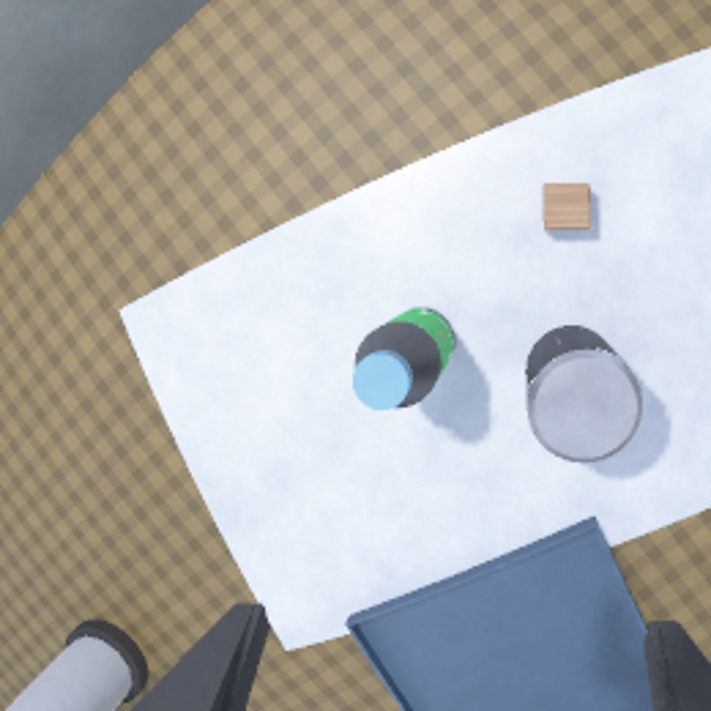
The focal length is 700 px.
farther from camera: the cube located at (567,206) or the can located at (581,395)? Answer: cube
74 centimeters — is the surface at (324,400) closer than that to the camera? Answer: Yes.
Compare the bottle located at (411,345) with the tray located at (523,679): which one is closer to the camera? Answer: bottle
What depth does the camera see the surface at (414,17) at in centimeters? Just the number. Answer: 47.0
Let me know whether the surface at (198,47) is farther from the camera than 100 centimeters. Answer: No.
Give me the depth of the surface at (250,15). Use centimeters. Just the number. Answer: 49.8
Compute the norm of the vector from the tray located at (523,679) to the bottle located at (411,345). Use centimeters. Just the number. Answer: 33.2
